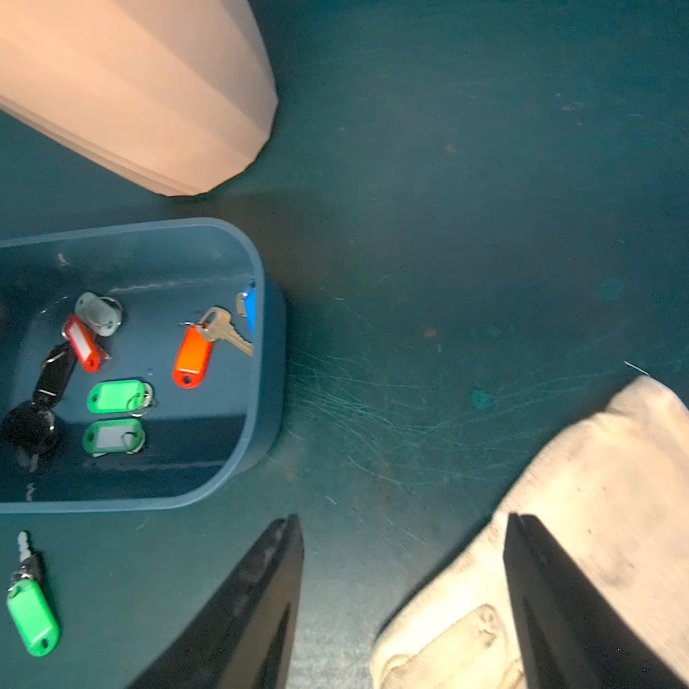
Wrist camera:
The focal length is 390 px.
| end effector aim correction toward the green tag at (29, 608) | left: 25.5 cm and down: 18.9 cm |
| the blue-grey storage box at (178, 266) lateral offset from the fingertips | left: 17.3 cm |
| TCP to the green tag at (29, 608) along tool axis | 9.5 cm |
| estimated depth of the blue-grey storage box | 30.1 cm |
